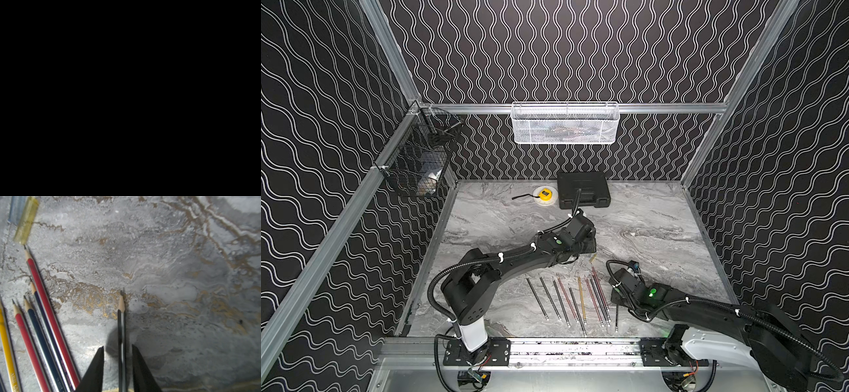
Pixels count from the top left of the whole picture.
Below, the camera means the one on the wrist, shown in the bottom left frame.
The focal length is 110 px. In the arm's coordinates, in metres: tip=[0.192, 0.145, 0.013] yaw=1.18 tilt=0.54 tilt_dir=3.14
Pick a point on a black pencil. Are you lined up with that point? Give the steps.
Black pencil: pixel (121, 332)
Going straight down, the gripper lands at: (122, 350)
Gap right in the image ~ 0.000 m
Gap up in the image ~ 0.016 m
Image right, in the arm's axes = (cos(yaw), sin(yaw)) = (cos(1.18), sin(1.18)) = (0.381, 0.925)
Image up, in the arm's axes = (-sin(yaw), cos(yaw)) = (-0.925, 0.381)
Move = gap right * image right + gap up * image up = 0.000 * (0.381, 0.925) + 0.016 * (-0.925, 0.381) = (-0.015, 0.006) m
New position = tip + move = (0.192, 0.145) + (-0.015, 0.006) = (0.177, 0.151) m
Distance to move = sqrt((-0.015)**2 + 0.006**2) = 0.016 m
Lined up (within 0.02 m)? 0.016 < 0.02, so yes
